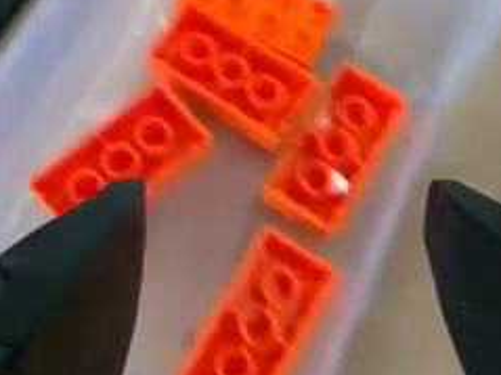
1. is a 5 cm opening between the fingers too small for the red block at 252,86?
no
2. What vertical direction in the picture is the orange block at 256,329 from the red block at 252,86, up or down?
down
